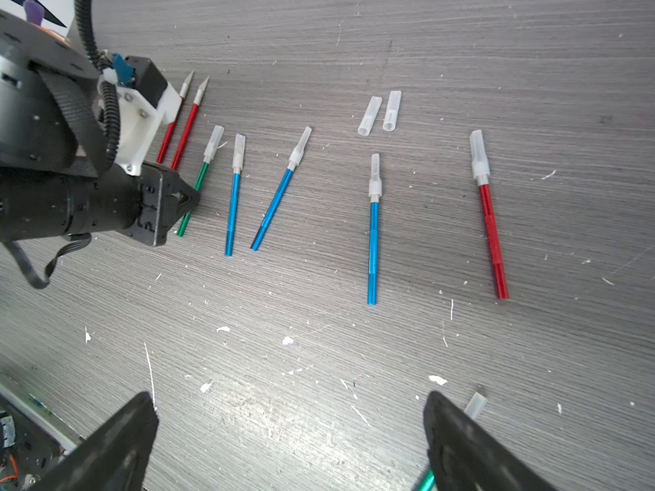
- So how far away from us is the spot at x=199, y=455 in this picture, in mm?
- Depth: 272mm.
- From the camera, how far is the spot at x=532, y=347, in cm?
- Depth: 24cm.
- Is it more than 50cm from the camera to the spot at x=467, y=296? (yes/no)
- no
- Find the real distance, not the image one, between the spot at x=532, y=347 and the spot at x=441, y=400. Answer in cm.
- About 20cm, straight-line.
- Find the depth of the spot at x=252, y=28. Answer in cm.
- It's roughly 38cm from the lens.
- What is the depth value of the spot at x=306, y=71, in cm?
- The depth is 34cm.
